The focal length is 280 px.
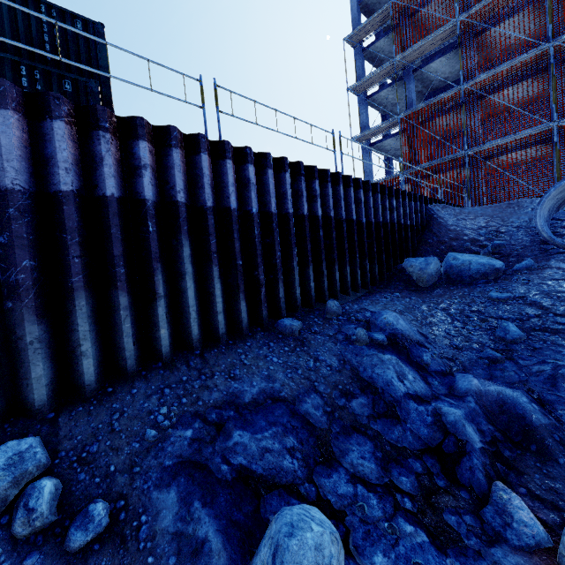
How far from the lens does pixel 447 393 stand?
4.36 metres

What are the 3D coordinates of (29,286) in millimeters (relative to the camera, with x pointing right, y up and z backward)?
(-2992, -47, -3342)

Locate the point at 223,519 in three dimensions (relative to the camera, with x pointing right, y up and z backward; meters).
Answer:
(-0.55, -2.21, -2.63)

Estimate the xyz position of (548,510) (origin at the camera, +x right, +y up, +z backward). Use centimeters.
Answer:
(282, -242, -300)

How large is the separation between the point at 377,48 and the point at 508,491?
30937 mm

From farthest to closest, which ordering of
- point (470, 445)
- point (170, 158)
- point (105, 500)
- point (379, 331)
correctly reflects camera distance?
point (379, 331) → point (170, 158) → point (470, 445) → point (105, 500)

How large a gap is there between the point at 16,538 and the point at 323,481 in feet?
9.45

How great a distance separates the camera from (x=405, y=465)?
3.46 metres

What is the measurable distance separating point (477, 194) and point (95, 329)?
2276cm

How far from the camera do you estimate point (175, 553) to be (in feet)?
8.10

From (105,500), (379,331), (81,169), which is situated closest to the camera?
(105,500)

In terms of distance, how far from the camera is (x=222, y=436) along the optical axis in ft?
11.3

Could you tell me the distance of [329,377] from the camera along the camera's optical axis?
4543 mm

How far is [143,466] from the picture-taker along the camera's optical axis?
3053mm

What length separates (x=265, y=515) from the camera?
2.82 meters

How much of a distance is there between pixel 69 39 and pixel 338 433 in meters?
11.7

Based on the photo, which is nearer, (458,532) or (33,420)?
(458,532)

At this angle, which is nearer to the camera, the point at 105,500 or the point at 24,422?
the point at 105,500

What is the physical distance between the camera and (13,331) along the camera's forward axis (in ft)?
10.8

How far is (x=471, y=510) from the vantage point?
3.04 metres

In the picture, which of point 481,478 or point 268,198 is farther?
point 268,198

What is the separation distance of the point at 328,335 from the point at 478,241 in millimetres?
8049

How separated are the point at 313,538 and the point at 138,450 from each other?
7.16 feet
